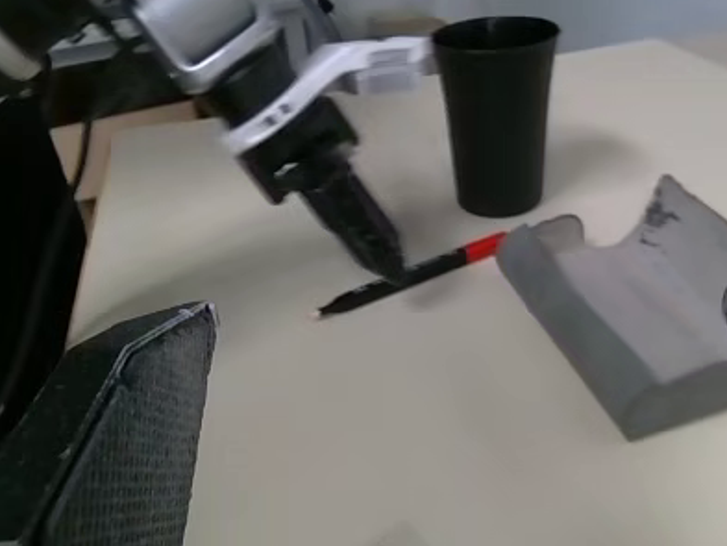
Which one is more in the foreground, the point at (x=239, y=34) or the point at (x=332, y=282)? Should be the point at (x=239, y=34).
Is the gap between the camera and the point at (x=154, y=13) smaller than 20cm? no
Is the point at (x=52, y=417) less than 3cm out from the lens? no
